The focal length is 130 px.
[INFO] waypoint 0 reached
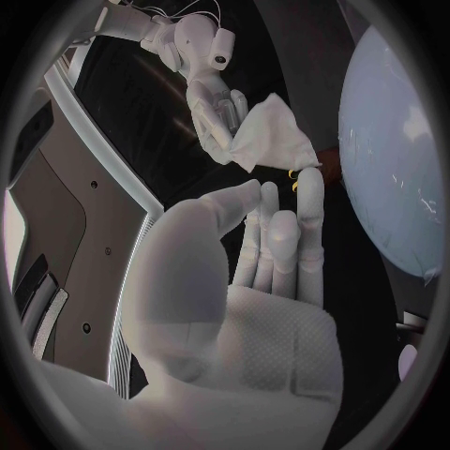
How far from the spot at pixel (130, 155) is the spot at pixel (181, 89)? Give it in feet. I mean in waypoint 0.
3 ft
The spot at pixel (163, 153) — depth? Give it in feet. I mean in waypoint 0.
4 ft
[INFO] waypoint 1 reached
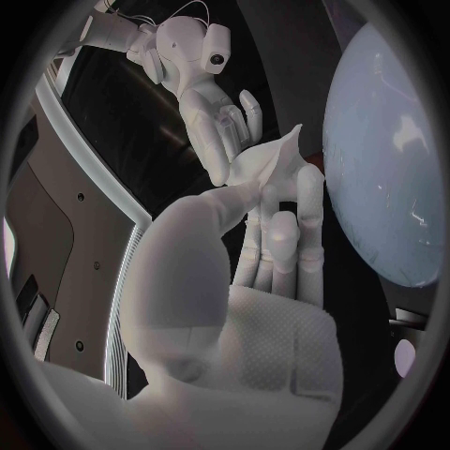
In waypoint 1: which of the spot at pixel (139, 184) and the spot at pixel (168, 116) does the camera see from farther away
the spot at pixel (139, 184)
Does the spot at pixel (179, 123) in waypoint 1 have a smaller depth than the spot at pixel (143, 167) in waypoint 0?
yes
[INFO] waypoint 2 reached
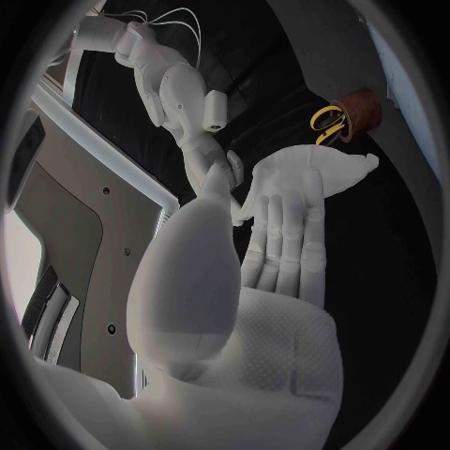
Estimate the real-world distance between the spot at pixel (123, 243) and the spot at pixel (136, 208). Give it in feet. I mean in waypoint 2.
1 ft
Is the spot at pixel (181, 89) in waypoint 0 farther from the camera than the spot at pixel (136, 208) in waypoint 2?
no
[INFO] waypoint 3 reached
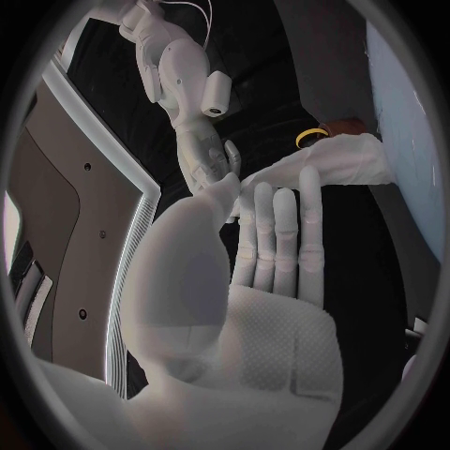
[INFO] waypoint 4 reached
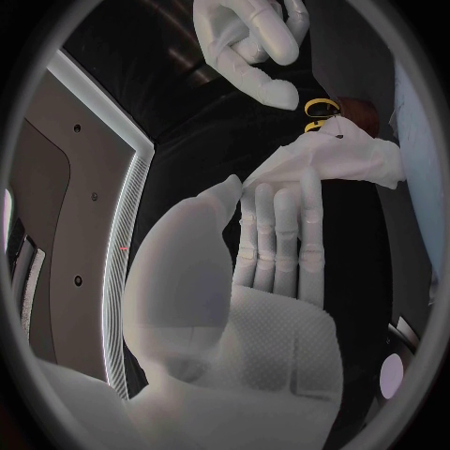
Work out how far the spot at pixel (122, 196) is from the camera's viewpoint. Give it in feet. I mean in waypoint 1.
4 ft
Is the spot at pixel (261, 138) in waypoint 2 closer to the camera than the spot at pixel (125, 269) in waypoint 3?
yes
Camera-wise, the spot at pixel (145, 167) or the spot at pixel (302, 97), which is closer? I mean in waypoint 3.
the spot at pixel (302, 97)
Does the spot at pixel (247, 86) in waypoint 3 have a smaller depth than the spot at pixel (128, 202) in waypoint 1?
yes
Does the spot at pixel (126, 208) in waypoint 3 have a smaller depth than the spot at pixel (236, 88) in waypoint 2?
no
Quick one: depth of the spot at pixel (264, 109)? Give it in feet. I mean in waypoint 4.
2 ft
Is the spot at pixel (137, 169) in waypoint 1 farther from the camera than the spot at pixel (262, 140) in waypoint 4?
yes
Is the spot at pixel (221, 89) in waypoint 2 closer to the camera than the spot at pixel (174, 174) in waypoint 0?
yes
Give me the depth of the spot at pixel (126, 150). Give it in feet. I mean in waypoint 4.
3 ft
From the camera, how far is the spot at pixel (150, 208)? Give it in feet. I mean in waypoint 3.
5 ft
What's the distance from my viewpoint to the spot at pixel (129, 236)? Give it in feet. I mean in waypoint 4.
4 ft
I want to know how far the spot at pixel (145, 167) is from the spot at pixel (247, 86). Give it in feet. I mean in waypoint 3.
4 ft
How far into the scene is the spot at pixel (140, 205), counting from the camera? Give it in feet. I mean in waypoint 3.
4 ft
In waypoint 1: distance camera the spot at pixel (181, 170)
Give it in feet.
4 ft
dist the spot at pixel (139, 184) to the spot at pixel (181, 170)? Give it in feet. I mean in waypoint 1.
2 ft
